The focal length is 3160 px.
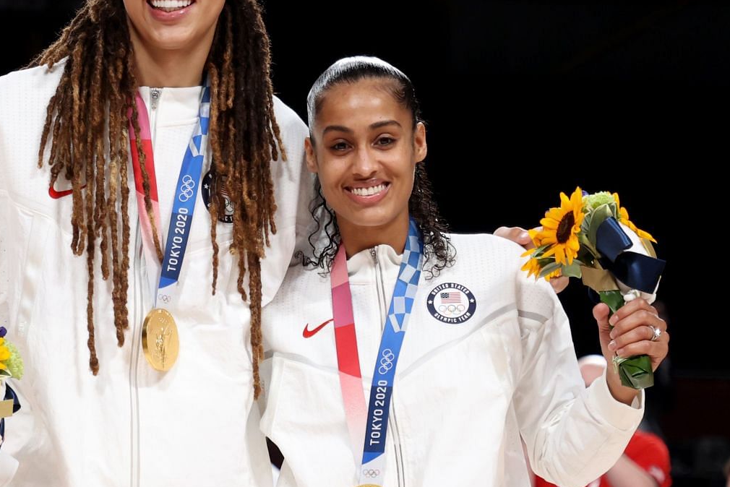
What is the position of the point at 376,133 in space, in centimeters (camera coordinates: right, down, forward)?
(2, -20, 586)

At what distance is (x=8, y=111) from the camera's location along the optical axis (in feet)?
18.8

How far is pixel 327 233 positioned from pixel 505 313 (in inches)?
16.5

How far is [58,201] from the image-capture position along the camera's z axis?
5631 millimetres

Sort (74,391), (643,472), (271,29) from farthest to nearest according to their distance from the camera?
(271,29) > (643,472) > (74,391)

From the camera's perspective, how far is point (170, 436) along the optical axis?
5395mm

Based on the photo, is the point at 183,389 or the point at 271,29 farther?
the point at 271,29

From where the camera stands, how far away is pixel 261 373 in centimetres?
570

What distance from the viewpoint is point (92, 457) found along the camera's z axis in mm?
5362

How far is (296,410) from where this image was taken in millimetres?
5656

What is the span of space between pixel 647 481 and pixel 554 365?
4980mm

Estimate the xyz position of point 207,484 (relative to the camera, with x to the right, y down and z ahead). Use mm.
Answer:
(-270, 415, 5423)

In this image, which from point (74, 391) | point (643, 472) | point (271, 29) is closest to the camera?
point (74, 391)

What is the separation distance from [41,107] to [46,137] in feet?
0.39

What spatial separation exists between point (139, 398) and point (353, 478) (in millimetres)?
428

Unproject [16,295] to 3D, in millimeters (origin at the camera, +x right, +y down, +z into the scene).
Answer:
(-620, 92, 5599)

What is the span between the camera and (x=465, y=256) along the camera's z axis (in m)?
6.04

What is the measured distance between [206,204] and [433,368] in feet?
1.68

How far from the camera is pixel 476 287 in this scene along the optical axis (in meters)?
5.94

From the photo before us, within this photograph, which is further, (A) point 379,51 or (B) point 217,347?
(A) point 379,51

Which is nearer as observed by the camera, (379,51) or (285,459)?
(285,459)

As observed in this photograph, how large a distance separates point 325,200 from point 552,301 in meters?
0.47

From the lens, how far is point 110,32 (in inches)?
234
